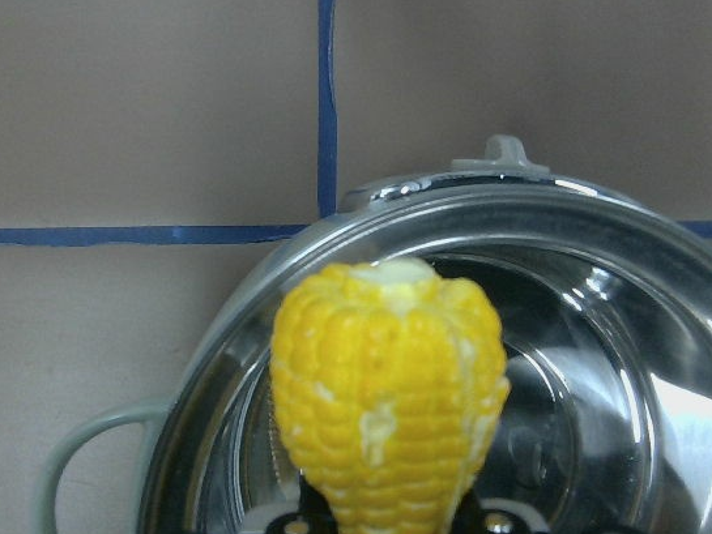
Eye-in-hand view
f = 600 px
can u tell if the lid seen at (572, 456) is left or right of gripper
Right.
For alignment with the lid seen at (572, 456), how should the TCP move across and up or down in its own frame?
Right by 9.6 cm, then down by 4.3 cm.
